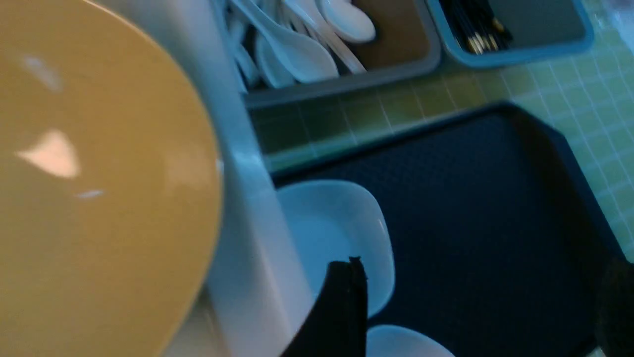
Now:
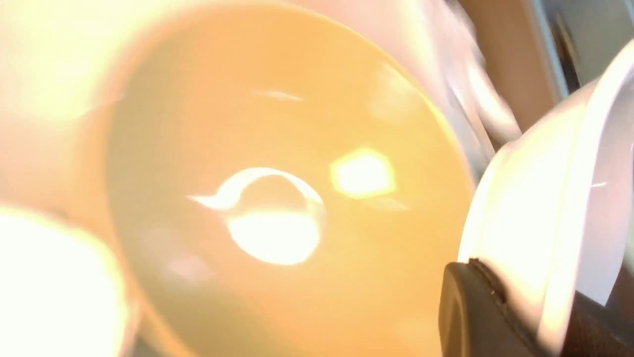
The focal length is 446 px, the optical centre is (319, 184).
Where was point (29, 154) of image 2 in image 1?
out of view
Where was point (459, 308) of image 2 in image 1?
on the gripper
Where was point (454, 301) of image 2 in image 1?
on the gripper
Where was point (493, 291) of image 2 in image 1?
on the gripper
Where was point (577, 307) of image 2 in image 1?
on the gripper
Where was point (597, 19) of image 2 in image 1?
out of view
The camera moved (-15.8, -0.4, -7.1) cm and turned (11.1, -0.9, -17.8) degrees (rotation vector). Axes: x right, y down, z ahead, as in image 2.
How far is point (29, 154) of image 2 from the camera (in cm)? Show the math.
In image 1: out of view, so can't triangulate
Depth ≈ 32.4 cm
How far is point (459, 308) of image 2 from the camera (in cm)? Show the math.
In image 1: it moves with the camera, so can't triangulate
Depth ≈ 9.9 cm
